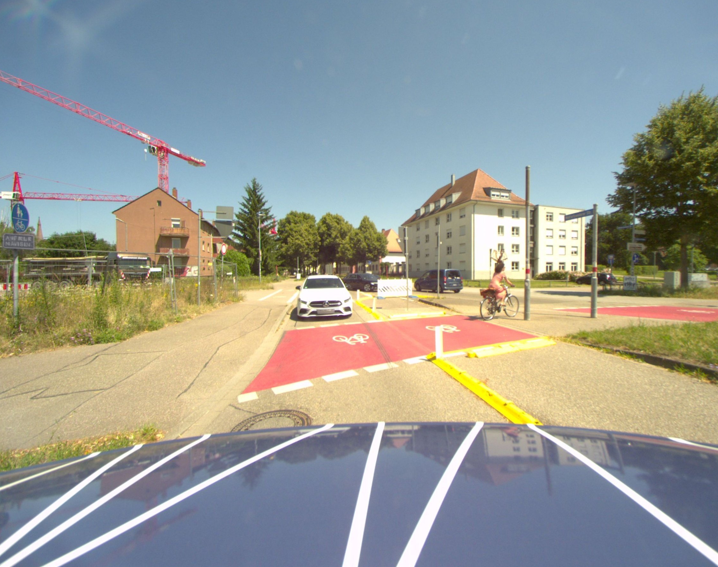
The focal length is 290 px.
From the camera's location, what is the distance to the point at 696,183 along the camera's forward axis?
1464cm

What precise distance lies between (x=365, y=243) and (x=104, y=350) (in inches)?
1683

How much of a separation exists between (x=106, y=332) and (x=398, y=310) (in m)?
8.79

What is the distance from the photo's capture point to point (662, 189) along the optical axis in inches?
629

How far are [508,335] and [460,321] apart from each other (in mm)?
2251

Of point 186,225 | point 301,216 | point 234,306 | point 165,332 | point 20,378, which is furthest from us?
point 301,216

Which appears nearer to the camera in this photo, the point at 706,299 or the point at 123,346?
the point at 123,346

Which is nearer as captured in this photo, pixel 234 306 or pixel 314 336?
pixel 314 336

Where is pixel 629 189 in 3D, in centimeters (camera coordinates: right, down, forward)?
(1763, -611, 1740)

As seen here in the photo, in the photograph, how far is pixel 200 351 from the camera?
21.2 feet

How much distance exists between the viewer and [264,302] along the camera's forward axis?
53.3 feet

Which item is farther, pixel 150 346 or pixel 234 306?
pixel 234 306

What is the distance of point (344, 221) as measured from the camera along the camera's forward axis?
69.8 meters

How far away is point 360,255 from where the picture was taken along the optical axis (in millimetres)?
49915

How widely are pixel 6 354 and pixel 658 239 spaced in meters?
28.6

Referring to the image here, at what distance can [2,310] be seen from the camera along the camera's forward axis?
6785 mm

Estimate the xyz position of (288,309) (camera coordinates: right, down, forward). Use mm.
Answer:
(-2922, 1105, 12693)

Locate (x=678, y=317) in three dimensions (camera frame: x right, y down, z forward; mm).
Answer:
(10987, 1182, 9126)

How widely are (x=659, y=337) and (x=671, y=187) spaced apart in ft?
62.7

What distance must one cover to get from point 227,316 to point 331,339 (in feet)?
16.9

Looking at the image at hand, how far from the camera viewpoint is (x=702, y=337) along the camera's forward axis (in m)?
5.63

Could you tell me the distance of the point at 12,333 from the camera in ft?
19.7

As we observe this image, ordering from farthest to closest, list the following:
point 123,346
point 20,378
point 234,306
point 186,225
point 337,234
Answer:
point 337,234 → point 186,225 → point 234,306 → point 123,346 → point 20,378
